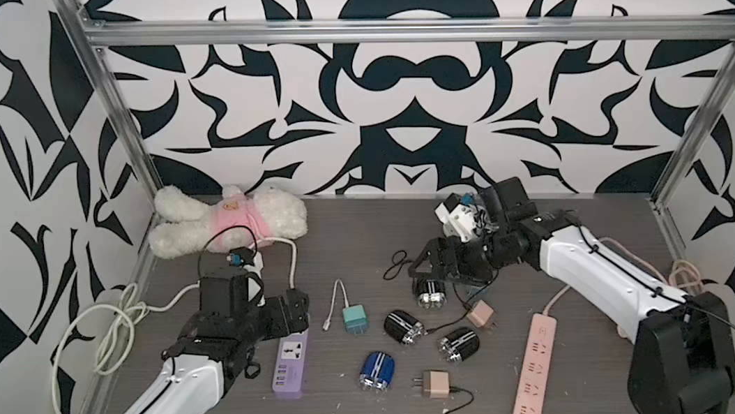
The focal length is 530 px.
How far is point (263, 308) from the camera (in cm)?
79.6
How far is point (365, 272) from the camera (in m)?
1.09
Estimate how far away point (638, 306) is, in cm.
55.0
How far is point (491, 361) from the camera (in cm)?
95.6
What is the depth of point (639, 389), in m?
0.56
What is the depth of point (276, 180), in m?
1.22
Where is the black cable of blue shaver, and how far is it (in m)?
(454, 388), 0.921 m
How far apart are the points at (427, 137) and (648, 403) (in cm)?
74.1
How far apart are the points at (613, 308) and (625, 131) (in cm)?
68.3
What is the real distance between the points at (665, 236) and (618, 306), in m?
0.73
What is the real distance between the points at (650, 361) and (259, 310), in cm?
52.3
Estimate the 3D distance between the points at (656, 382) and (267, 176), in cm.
93.3
